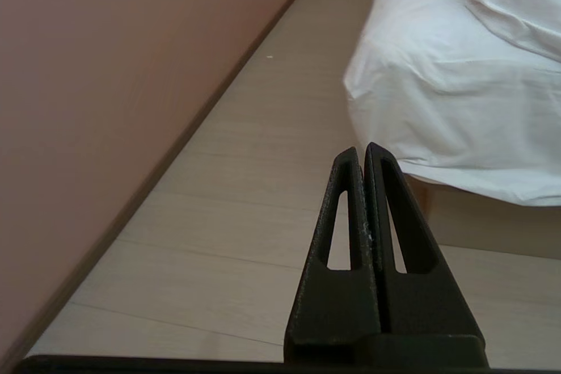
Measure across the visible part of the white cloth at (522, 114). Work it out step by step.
Physical size ≈ 26.0 cm
Edges: (473, 192), (556, 61)
Apparent size = √((556 − 473)² + (192 − 61)²) = 155 px
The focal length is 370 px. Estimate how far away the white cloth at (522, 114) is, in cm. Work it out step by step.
Distance from the camera = focal length × physical size / apparent size = 370 × 26.0 / 155 = 62.1 cm
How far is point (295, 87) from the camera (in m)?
1.628
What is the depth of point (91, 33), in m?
0.941
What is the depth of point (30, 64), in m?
0.802
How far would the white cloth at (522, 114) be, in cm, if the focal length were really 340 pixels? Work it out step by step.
Distance from the camera = focal length × physical size / apparent size = 340 × 26.0 / 155 = 57.0 cm
